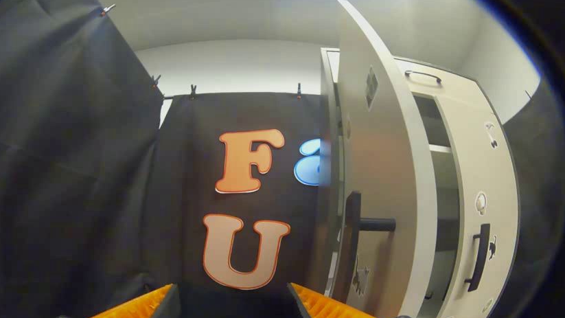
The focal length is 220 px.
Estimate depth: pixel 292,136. 93.0 centimeters
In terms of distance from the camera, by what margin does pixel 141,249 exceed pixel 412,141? 47.0 centimeters
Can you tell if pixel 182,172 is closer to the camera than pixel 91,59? nope
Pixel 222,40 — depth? 143.8 centimeters
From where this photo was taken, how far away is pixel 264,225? 75.3 centimeters
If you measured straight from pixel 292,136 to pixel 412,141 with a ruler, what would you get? 81.3 centimeters
